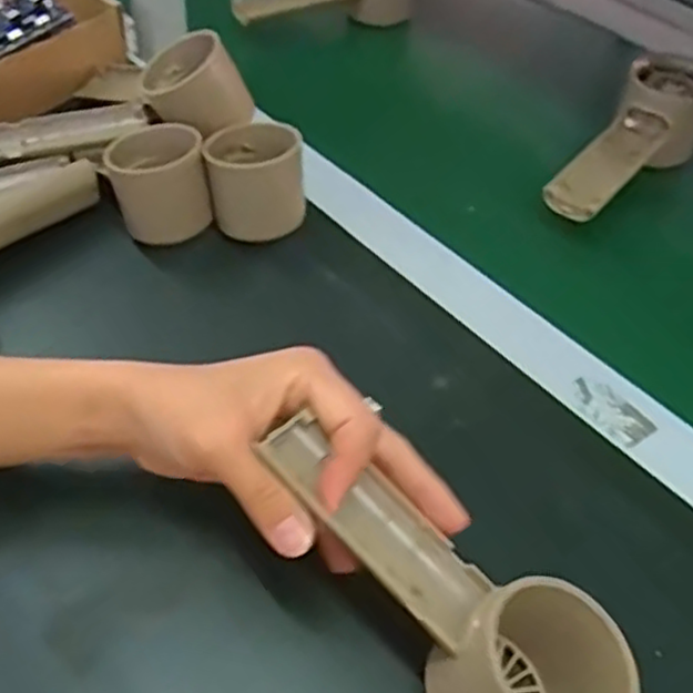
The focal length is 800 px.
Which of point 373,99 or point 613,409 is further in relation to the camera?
point 373,99

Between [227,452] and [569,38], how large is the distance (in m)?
0.606

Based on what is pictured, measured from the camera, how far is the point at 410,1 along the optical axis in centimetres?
70.0

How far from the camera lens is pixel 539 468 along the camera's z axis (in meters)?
0.414

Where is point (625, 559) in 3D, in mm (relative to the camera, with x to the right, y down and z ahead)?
(135, 103, 399)

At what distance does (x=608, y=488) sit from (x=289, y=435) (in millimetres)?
175

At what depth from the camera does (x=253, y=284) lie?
0.494 meters

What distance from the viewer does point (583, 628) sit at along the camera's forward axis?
28.9 cm

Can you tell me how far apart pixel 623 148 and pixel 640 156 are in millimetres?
12

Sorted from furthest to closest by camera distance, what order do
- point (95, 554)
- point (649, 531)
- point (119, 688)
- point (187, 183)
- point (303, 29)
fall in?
point (303, 29) → point (187, 183) → point (649, 531) → point (95, 554) → point (119, 688)

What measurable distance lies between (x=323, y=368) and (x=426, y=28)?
0.503 metres

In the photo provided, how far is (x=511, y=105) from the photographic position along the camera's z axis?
78.9cm

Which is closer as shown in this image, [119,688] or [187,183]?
[119,688]

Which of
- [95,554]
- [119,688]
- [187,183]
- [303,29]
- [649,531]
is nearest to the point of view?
[119,688]

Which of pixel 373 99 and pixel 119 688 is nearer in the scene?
pixel 119 688

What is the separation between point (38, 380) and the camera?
33.0cm

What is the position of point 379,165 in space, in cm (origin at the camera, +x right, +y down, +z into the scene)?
(3.2, -18.2, 81.4)

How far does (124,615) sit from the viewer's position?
335 mm

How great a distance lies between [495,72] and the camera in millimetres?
768

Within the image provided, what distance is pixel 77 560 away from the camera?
0.350 meters

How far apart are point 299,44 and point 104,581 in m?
0.530

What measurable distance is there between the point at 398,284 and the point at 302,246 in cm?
6.6

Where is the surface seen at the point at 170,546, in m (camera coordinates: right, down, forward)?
(-0.080, 0.091, 0.356)
